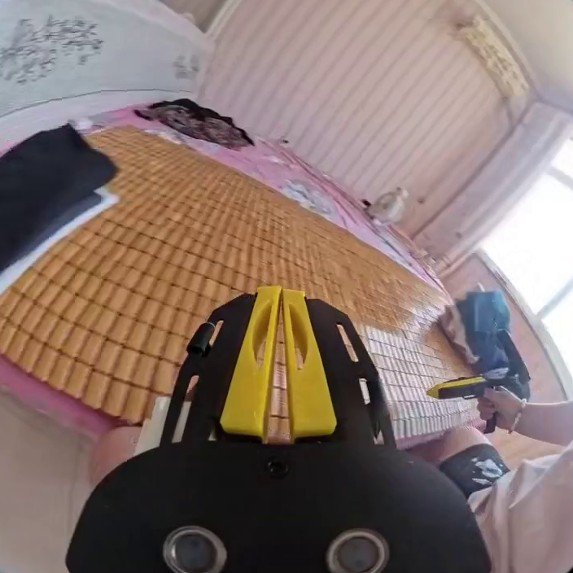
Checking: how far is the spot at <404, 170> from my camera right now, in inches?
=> about 69.9 inches
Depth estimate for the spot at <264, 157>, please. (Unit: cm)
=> about 117.6 centimeters
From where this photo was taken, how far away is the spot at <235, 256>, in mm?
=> about 465 millimeters
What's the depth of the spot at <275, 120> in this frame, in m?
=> about 1.548 meters
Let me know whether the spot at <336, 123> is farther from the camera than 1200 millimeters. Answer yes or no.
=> yes
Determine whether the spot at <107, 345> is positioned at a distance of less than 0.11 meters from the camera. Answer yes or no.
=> no
